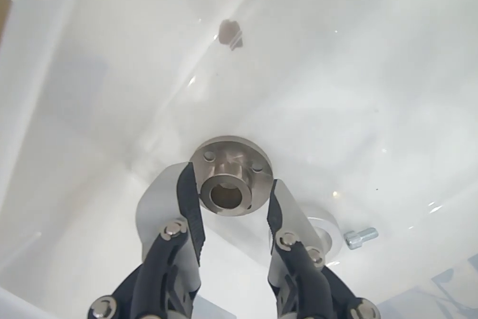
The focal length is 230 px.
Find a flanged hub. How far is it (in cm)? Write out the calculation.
Location: (228, 158)
Opposite edges: (222, 136), (244, 214)
Apparent size = √((244 - 222)² + (214 - 136)²) = 81 px
True size ≈ 4.8 cm
Distance = focal length × true size / apparent size = 230 × 4.8 / 81 = 13.6 cm
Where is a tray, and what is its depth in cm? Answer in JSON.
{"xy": [347, 75], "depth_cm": 11.5}
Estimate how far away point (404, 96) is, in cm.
11.7
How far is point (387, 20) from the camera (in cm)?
10.1
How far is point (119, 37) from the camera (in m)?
0.115
